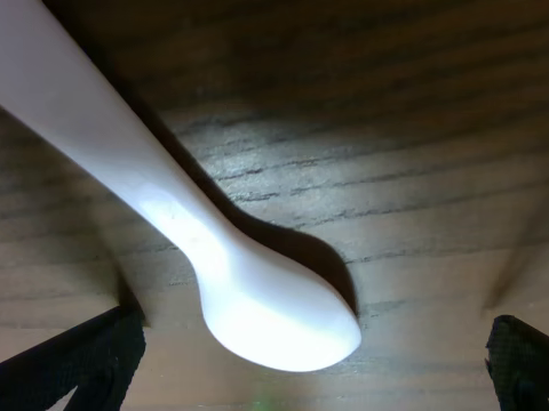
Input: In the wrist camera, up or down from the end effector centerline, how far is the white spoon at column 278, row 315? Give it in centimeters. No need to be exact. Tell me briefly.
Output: Approximately 1 centimetre up.
